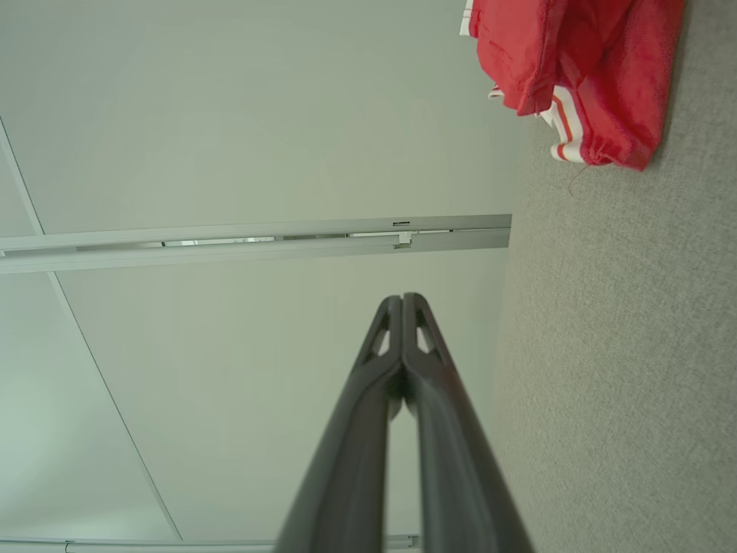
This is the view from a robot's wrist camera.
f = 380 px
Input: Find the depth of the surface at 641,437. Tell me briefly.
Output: 17.6 cm, roughly.
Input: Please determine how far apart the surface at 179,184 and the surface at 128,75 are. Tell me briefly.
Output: Approximately 12.0 cm.
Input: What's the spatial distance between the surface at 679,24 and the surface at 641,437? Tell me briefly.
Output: It's about 18.1 cm.
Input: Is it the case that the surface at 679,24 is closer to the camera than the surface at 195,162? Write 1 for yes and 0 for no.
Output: 1
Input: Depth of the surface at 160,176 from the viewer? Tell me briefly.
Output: 44.9 cm or so.
